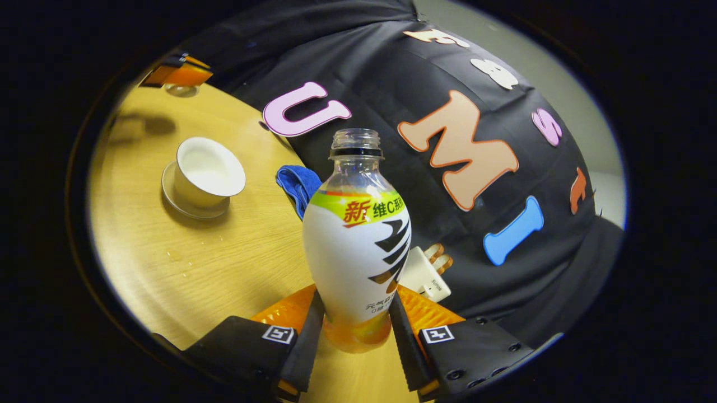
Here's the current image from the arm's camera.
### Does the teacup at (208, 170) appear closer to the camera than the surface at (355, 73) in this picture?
yes

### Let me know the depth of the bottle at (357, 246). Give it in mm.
Roughly 75 millimetres from the viewpoint.

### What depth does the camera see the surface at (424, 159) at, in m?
It's roughly 0.523 metres from the lens.

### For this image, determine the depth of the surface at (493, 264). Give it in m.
Looks like 0.469 metres.

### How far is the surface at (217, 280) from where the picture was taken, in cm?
I'd say 12.1 centimetres.

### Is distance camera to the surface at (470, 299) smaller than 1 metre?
yes

